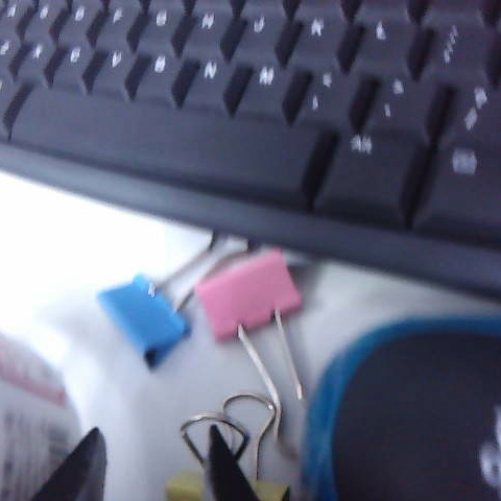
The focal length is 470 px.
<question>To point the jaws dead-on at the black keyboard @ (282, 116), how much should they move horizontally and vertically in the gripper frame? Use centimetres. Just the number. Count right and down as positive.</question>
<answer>3, -4</answer>
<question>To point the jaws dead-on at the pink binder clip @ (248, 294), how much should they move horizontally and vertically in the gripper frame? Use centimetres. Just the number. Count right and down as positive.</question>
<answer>2, 0</answer>
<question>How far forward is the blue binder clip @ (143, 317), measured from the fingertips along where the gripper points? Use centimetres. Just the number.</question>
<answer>4</answer>
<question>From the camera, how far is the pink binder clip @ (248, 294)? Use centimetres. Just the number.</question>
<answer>13</answer>
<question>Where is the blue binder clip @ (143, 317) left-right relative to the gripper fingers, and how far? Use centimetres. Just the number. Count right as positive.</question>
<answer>-1</answer>
